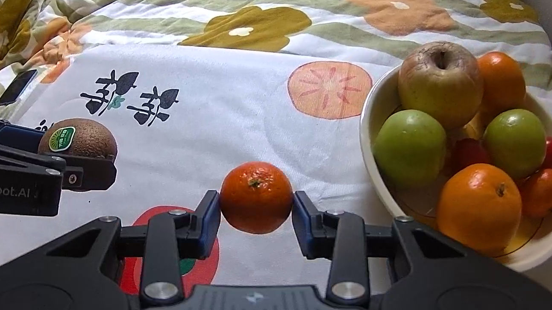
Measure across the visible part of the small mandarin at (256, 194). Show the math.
Physical size ≈ 3.2 cm
Edge pixels: (255, 234), (257, 161)
Size in the image = sqrt((257 - 255)^2 + (234 - 161)^2) = 73 px
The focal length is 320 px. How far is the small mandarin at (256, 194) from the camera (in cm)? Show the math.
Distance from the camera = focal length * physical size / size in the image = 320 * 3.2 / 73 = 14.0 cm
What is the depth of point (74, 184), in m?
0.140
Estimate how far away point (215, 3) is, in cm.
83.7
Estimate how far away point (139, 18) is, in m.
0.842
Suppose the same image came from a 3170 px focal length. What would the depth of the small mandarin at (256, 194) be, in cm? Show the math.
Distance from the camera = focal length * physical size / size in the image = 3170 * 3.2 / 73 = 139.0 cm
